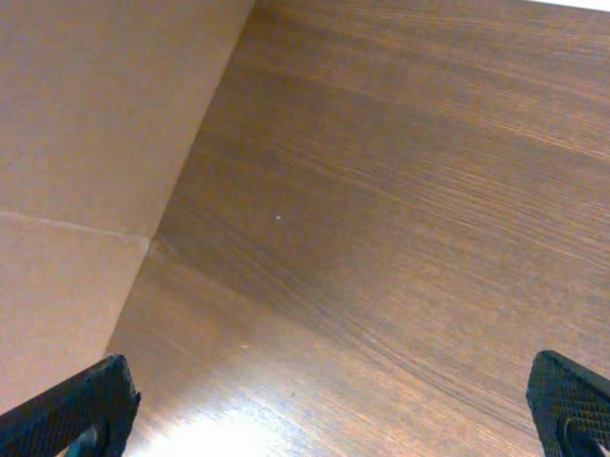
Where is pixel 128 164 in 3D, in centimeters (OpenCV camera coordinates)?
(-20.9, -7.7, 51.0)

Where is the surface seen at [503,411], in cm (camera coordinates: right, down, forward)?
(18.7, 17.3, 37.2)

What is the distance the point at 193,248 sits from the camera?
21.83 inches

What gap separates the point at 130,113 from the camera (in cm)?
48.4

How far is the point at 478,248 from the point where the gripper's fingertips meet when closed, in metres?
0.355

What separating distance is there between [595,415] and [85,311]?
58.1 centimetres

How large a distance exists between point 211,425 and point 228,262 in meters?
0.197

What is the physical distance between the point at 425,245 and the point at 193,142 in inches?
13.64

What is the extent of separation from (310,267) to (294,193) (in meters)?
0.093

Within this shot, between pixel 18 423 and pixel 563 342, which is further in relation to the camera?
pixel 563 342

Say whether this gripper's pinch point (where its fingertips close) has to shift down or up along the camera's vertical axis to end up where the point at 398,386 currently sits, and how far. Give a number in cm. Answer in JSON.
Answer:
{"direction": "down", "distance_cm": 12.9}

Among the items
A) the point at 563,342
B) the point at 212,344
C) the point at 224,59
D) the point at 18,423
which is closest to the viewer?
the point at 18,423

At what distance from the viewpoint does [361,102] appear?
49.0 centimetres

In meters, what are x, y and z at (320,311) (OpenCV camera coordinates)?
(0.019, 0.094, 0.466)

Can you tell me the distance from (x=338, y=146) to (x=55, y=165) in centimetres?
30.1

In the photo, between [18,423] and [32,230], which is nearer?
[18,423]

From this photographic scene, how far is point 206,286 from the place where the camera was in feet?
1.759

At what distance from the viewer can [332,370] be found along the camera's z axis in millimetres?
449

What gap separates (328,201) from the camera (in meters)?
0.485

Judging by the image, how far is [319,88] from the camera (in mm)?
517

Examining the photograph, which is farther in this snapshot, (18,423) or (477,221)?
(477,221)

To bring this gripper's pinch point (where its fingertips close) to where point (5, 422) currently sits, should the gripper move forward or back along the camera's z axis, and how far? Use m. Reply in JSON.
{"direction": "back", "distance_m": 0.028}

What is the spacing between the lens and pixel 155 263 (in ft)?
1.893

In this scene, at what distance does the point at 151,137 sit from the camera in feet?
1.712

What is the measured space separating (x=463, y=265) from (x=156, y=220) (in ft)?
1.324

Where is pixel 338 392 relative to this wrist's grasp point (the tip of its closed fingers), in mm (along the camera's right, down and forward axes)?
(30, 143, 347)

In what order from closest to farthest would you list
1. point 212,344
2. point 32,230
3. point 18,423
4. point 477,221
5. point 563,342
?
point 18,423, point 563,342, point 477,221, point 32,230, point 212,344
